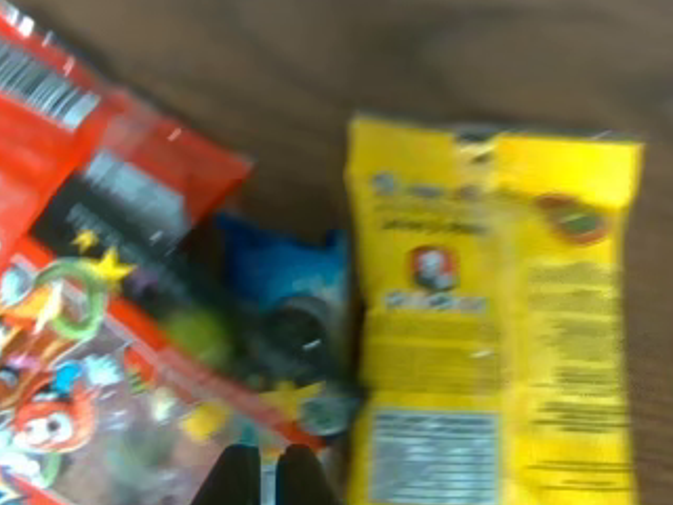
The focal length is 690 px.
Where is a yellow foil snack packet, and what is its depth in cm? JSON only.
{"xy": [491, 482], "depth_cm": 23.0}
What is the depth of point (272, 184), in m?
0.274
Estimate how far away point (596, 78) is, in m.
0.304
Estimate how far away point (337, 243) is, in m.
0.236
